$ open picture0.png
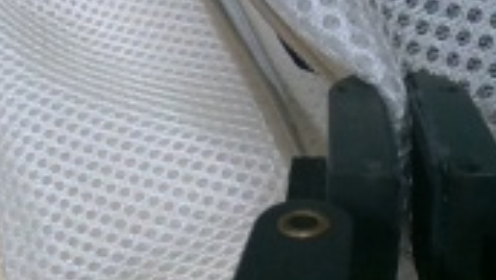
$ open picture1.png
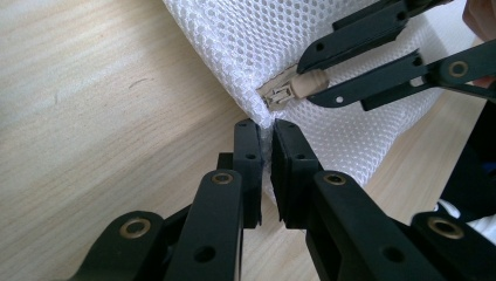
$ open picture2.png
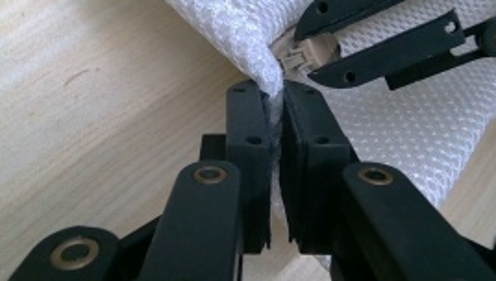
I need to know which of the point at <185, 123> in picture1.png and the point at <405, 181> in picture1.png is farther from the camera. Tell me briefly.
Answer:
The point at <405, 181> in picture1.png.
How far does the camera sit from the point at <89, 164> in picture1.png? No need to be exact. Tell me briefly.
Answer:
Around 10 cm.
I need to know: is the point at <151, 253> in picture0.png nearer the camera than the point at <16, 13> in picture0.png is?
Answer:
Yes.
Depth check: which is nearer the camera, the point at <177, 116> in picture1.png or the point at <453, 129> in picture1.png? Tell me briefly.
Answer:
The point at <177, 116> in picture1.png is nearer.
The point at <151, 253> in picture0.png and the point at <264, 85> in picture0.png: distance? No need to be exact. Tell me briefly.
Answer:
About 6 cm, straight-line.
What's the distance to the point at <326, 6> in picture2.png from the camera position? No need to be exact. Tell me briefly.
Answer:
10 cm.
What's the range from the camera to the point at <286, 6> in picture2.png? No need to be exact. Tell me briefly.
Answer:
I'd say 12 cm.
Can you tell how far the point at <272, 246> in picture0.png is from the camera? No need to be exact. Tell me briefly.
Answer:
It's 7 cm away.
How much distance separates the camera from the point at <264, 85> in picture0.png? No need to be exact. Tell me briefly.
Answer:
That's 19 cm.
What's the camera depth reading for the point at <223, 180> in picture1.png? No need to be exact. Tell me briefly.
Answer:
I'd estimate 7 cm.
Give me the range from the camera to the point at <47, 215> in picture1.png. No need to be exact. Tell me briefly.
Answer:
Around 9 cm.
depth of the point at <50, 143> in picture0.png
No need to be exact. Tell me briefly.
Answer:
I'd say 20 cm.
